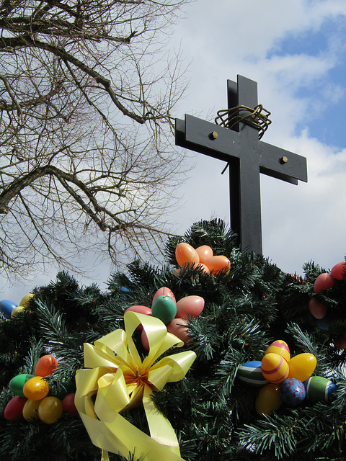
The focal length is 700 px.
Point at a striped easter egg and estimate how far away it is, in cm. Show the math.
Position in the image: (274, 368)
Edge pixels: (268, 353), (281, 382)
Span in the image = √((281 - 268)² + (382 - 353)²) = 32 px
Physical span ≈ 5.1 cm
Distance = focal length × physical span / span in the image = 700 × 5.1 / 32 = 111.6 cm
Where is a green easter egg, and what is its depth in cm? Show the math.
Position in the image: (164, 308)
Edge pixels: (158, 296), (169, 321)
Span in the image = √((169 - 158)² + (321 - 296)²) = 27 px
Physical span ≈ 4.7 cm
Distance = focal length × physical span / span in the image = 700 × 4.7 / 27 = 121.9 cm
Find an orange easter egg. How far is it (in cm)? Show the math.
Position in the image: (268, 400)
Edge pixels: (261, 414), (275, 384)
Span in the image = √((275 - 261)² + (414 - 384)²) = 33 px
Physical span ≈ 5.5 cm
Distance = focal length × physical span / span in the image = 700 × 5.5 / 33 = 116.7 cm
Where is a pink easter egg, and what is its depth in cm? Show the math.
Position in the image: (189, 307)
Edge pixels: (175, 315), (203, 300)
Span in the image = √((203 - 175)² + (315 - 300)²) = 32 px
Physical span ≈ 5.7 cm
Distance = focal length × physical span / span in the image = 700 × 5.7 / 32 = 124.7 cm
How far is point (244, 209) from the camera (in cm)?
177.5
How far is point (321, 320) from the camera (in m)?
1.371
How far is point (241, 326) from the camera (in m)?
1.221
